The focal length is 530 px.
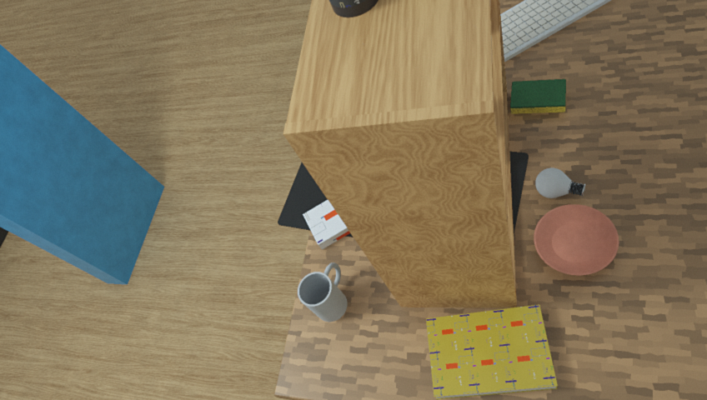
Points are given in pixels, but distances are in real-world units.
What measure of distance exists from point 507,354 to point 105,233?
6.025ft

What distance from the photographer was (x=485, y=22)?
54.4 cm

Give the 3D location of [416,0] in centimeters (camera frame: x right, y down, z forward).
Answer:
(7.1, -22.5, 59.2)

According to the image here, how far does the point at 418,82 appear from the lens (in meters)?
0.531

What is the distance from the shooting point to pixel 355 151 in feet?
1.850

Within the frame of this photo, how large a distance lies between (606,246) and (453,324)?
308 mm

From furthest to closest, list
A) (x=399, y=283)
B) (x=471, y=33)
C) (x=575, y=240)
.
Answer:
(x=575, y=240) → (x=399, y=283) → (x=471, y=33)

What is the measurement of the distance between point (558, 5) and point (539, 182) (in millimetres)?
511

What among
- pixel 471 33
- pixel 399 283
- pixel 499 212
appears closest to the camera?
pixel 471 33

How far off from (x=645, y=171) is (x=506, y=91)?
333 millimetres

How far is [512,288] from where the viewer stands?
866 millimetres

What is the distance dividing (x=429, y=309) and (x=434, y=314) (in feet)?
0.045

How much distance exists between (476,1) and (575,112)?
2.110ft

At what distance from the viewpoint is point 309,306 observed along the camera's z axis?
0.964 meters

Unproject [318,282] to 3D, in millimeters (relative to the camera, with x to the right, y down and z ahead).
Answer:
(-68, 161, 1028)

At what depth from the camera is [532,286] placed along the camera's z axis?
0.957 meters

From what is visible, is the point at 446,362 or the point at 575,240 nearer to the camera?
the point at 446,362

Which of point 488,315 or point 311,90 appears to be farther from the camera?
point 488,315

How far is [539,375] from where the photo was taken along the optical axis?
2.814ft

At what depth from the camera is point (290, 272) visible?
6.855 ft

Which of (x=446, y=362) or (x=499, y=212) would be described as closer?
(x=499, y=212)

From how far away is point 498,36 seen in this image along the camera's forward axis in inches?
35.26

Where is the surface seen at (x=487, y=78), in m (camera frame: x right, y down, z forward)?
(0.129, -0.117, 0.507)
